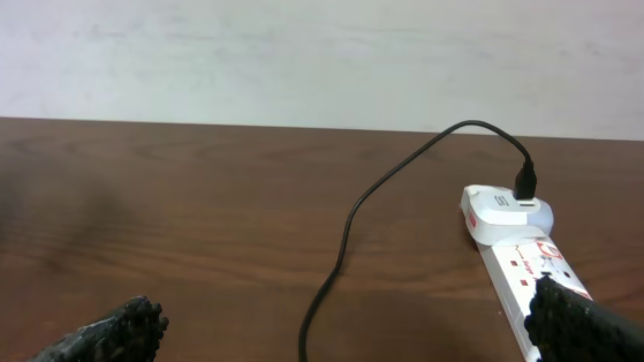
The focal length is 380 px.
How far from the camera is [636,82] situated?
54.4cm

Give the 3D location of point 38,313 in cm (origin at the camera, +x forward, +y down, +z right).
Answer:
(30.2, 10.6, -22.8)

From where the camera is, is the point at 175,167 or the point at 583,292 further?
the point at 175,167

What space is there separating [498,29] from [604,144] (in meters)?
0.253

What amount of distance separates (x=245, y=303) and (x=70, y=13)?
0.547 m

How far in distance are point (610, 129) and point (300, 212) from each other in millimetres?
528

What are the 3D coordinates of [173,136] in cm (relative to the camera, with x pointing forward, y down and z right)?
(60.0, -7.0, -23.5)

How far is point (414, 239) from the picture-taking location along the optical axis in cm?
37.8

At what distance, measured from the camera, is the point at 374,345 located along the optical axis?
273mm

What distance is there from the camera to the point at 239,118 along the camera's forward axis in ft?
2.096

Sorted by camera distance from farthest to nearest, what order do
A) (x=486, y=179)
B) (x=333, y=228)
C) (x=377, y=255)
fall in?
(x=486, y=179), (x=333, y=228), (x=377, y=255)

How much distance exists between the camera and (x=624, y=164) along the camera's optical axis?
51.4 centimetres

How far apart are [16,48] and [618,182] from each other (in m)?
0.913

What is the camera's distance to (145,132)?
614 mm

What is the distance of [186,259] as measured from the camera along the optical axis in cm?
35.4

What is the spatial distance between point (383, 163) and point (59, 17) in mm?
539

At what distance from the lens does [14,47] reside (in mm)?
613

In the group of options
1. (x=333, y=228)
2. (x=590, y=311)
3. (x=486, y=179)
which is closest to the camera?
(x=590, y=311)

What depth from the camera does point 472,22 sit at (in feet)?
1.733

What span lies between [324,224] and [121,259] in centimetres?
19.9

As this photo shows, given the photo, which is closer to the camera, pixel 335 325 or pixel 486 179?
pixel 335 325

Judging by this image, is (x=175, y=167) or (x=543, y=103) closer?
(x=175, y=167)

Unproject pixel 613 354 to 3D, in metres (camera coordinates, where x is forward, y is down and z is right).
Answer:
(0.062, 0.030, 0.050)
